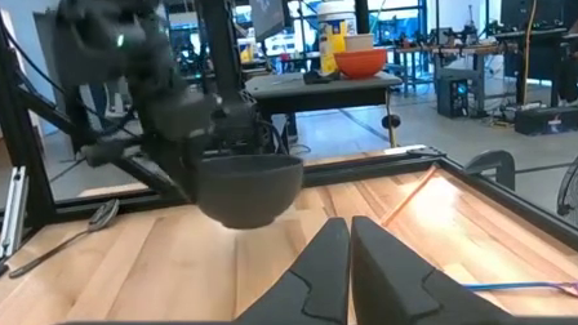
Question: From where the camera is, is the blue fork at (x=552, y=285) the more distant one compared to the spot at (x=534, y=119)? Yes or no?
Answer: no

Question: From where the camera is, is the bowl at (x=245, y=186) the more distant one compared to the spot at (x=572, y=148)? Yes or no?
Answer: no

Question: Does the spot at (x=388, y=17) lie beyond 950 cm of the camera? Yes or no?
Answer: no

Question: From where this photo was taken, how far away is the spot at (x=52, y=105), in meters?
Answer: ~0.712 m

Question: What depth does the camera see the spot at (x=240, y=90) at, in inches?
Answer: ~28.2 in

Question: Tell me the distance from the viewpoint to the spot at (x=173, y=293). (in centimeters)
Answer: ~47.9 cm

